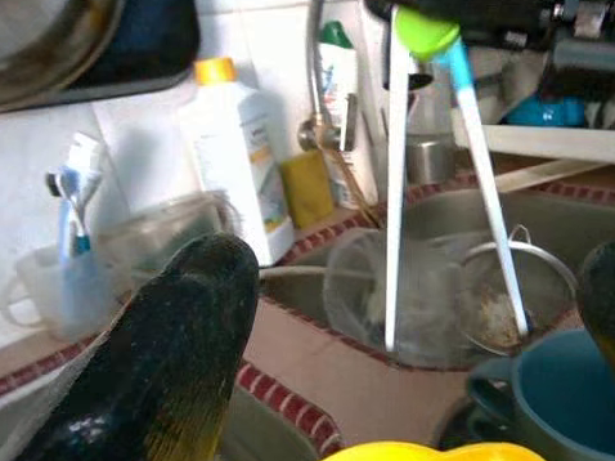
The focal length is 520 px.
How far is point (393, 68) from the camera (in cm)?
21.9
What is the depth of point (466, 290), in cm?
69.6
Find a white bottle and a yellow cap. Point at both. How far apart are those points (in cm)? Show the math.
White bottle: at (230, 115), depth: about 52.2 cm
Yellow cap: at (214, 70), depth: about 52.9 cm
Gap in the image plane: about 5.1 cm
Depth gap = 52.9 - 52.2 = 0.7 cm
Straight-line distance = sqrt(gap in the image plane^2 + depth gap^2) = sqrt(5.1^2 + 0.7^2) = 5.1 cm
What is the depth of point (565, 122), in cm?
78.0
